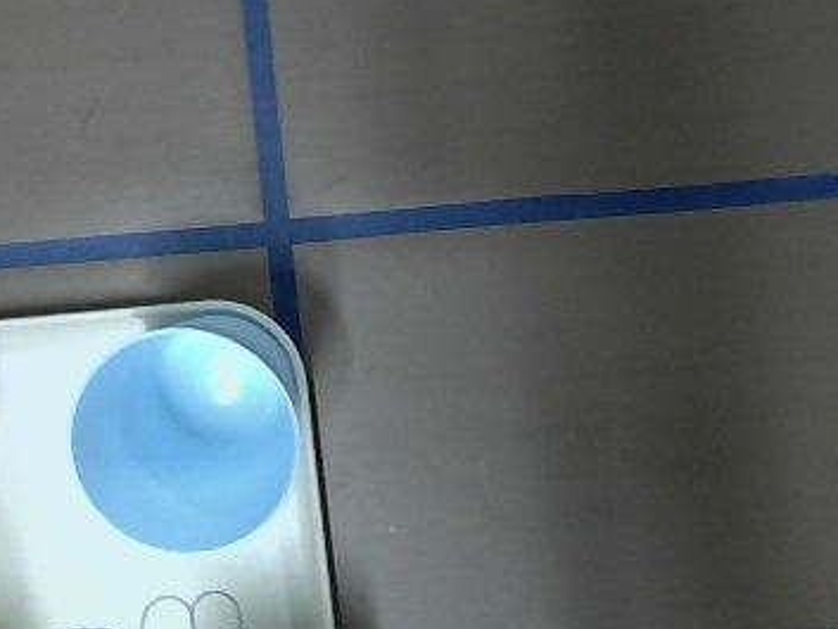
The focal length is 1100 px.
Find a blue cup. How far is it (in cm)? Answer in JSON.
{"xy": [183, 435], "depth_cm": 43.6}
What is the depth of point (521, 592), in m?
0.45
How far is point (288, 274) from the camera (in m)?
0.43
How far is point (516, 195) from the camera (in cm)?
42.9
